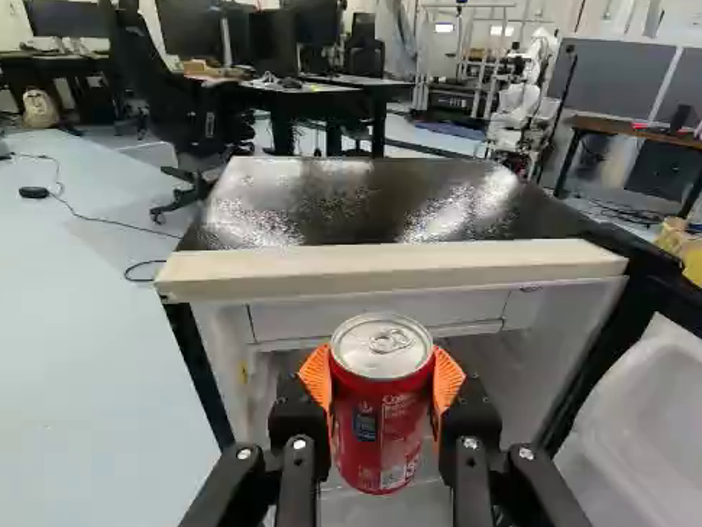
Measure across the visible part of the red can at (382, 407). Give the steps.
Real span ~ 11.2 cm
Edge pixels: (382, 313), (382, 494)
Apparent span = 494 - 313 = 181 px
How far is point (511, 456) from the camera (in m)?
0.126
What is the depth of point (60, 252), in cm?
177.0
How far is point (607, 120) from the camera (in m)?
2.733
